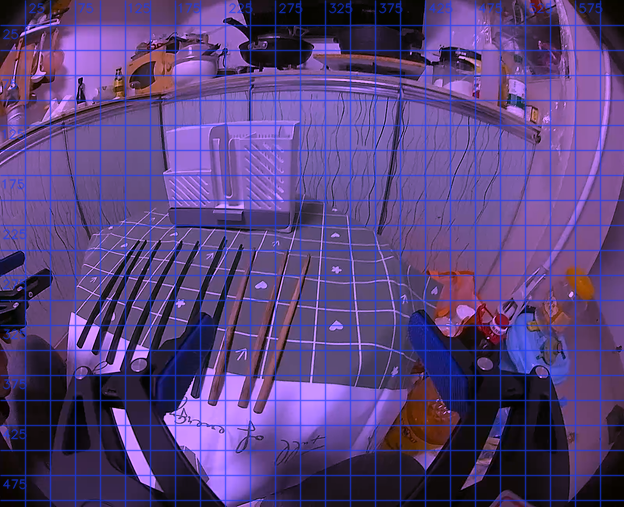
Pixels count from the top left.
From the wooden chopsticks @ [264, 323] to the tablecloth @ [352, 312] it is 10 cm.
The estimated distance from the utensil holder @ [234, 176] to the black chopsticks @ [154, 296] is 22 cm.
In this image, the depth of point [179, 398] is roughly 7 cm.
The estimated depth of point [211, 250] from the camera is 36 cm.
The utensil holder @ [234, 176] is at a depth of 37 cm.
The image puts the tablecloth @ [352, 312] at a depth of 28 cm.
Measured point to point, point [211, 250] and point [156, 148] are 78 cm apart.
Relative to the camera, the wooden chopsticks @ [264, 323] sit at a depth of 25 cm.
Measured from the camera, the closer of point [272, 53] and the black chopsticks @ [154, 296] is the black chopsticks @ [154, 296].
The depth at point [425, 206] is 63 cm.
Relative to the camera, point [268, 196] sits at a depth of 38 cm.
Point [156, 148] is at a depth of 79 cm.
